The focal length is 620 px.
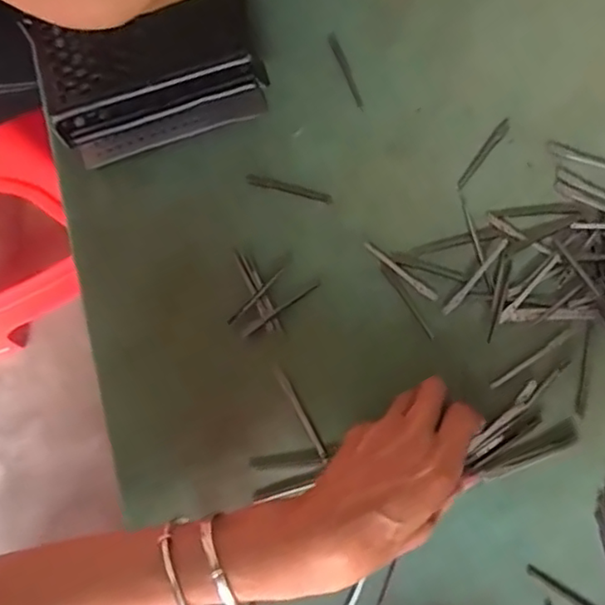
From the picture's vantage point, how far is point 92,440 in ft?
3.421

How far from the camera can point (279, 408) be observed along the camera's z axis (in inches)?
16.76

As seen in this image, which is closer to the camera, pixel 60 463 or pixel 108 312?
pixel 108 312

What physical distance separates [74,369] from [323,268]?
0.737 meters

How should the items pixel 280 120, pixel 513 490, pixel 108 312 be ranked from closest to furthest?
pixel 513 490
pixel 108 312
pixel 280 120

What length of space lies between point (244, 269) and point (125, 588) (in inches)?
8.55

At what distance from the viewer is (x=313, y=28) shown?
0.493 metres

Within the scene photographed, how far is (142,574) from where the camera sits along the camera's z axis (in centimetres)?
33.1

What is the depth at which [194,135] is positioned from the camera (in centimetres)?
48.0

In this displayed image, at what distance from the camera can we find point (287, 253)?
1.490 feet

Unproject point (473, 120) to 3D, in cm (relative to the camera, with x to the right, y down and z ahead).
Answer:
(13.2, -14.0, 46.3)

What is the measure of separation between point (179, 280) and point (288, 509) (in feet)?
0.607

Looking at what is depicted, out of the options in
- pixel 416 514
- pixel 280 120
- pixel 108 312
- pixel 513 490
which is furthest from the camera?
pixel 280 120

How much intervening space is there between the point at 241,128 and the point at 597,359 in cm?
31.2

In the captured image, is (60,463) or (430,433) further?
(60,463)

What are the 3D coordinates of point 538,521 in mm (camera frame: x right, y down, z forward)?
(152, 141, 385)

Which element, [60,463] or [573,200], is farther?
[60,463]

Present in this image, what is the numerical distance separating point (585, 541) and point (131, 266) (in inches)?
13.94

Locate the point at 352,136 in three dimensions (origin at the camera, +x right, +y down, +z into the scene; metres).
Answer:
(0.040, -0.128, 0.473)

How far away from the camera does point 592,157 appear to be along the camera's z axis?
446 mm

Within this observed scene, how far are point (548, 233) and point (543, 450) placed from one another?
154mm

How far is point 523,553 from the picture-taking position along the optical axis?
38.2cm

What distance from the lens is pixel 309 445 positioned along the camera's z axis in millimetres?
418
